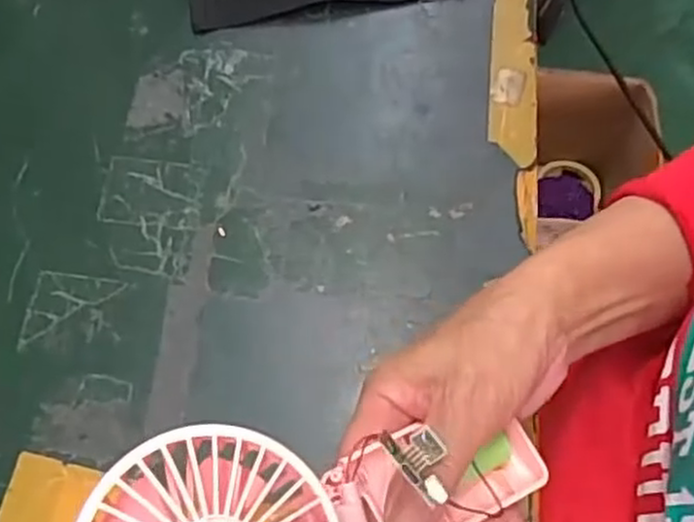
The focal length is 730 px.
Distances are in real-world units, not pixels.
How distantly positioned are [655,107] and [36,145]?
2.444 feet

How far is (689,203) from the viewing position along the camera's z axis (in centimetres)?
35.1

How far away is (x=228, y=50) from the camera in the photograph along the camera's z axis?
48.5 cm

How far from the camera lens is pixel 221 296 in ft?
1.362

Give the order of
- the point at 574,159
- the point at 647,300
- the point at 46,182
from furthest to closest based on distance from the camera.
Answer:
the point at 574,159
the point at 46,182
the point at 647,300

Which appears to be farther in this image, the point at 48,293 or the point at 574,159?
the point at 574,159

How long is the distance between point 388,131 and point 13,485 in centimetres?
29.4

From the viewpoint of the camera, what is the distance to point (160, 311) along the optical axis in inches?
16.22

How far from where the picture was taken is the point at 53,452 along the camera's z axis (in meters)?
0.381

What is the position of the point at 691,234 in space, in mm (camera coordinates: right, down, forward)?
(158, -12, 345)

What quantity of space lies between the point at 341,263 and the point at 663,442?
0.191m

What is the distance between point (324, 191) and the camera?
442 millimetres

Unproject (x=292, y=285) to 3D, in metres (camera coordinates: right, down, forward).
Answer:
(-0.031, 0.014, 0.417)

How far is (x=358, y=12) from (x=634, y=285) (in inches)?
10.58

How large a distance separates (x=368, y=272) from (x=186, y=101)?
166 millimetres

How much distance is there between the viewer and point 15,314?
1.351 ft

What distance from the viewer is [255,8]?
49.3 cm

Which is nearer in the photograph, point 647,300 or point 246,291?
point 647,300

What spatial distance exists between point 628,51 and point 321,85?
1032mm

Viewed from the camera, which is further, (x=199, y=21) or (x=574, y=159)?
(x=574, y=159)

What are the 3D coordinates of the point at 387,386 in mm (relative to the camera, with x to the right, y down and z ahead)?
(17, 52, 303)

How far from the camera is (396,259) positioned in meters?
0.422

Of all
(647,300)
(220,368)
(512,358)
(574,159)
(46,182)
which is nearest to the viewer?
(512,358)
